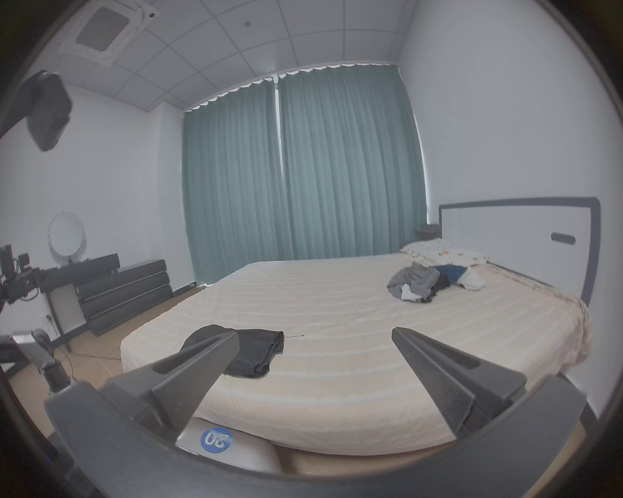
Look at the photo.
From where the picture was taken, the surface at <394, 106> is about 60.3 inches away.
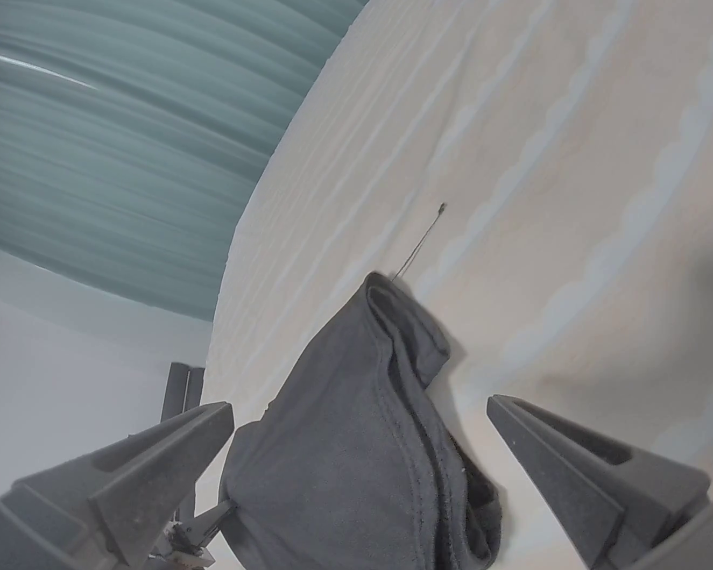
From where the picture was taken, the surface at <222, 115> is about 49.0 inches away.
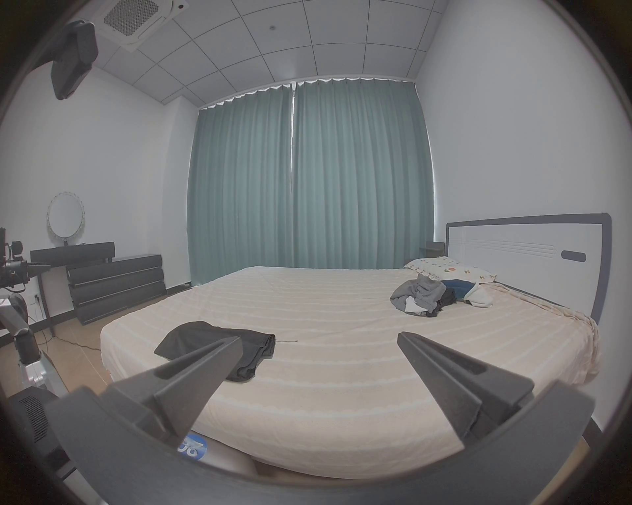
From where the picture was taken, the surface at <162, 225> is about 68.8 inches away.
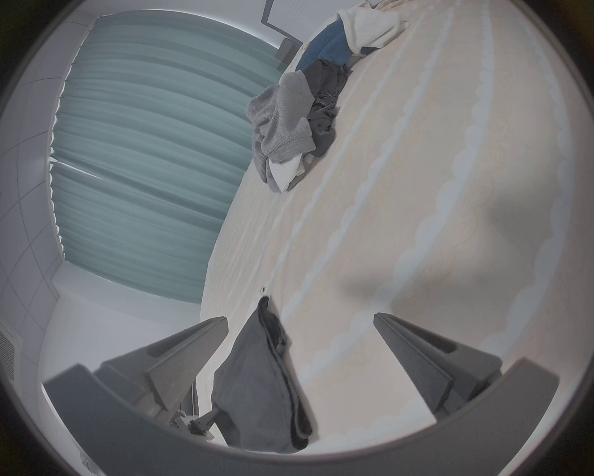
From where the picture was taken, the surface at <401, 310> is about 3.6 inches away.
